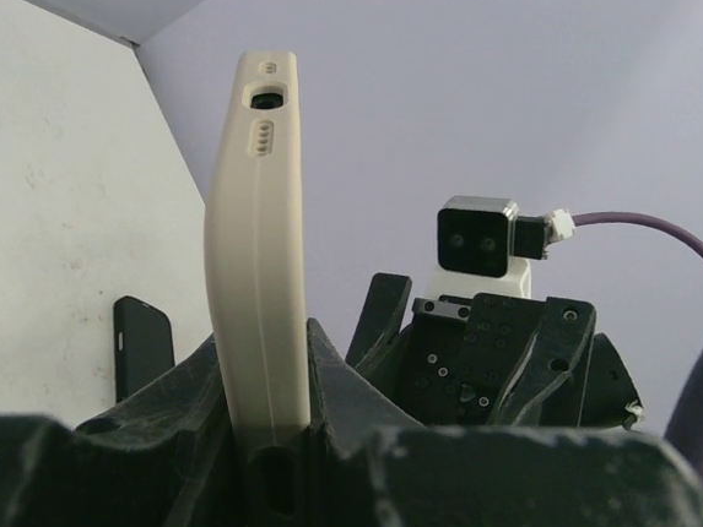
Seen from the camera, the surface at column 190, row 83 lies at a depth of 33.0in.
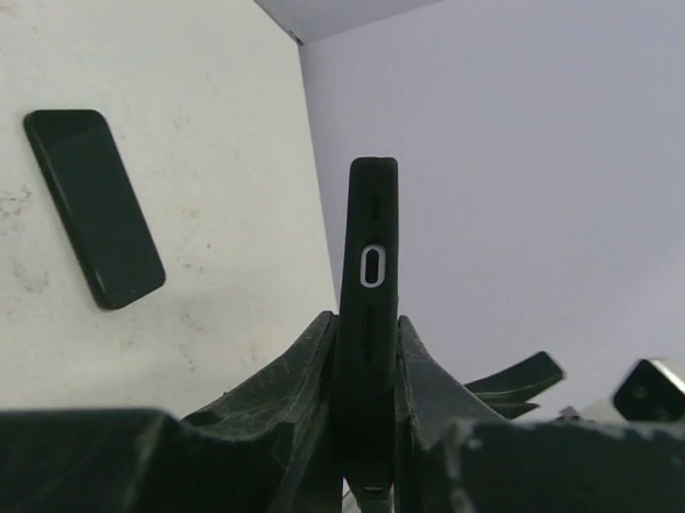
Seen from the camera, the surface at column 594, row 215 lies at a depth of 28.7in.
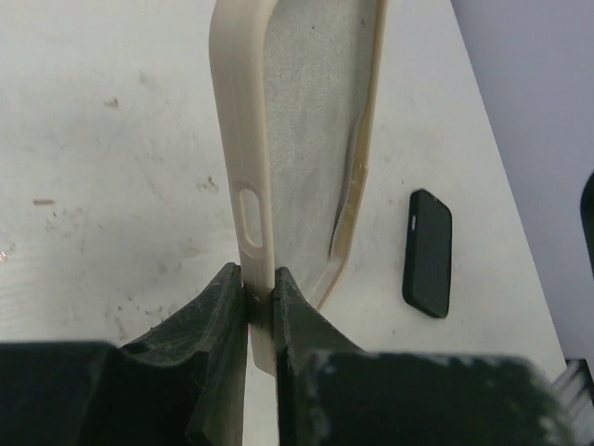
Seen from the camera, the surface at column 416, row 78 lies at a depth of 23.5in.
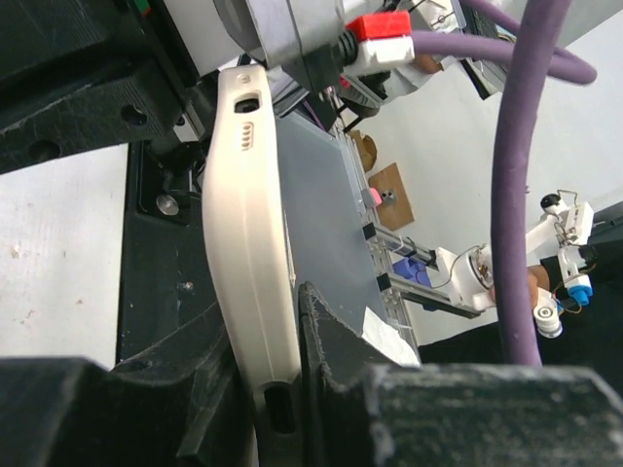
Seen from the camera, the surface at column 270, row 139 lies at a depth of 2.8in.
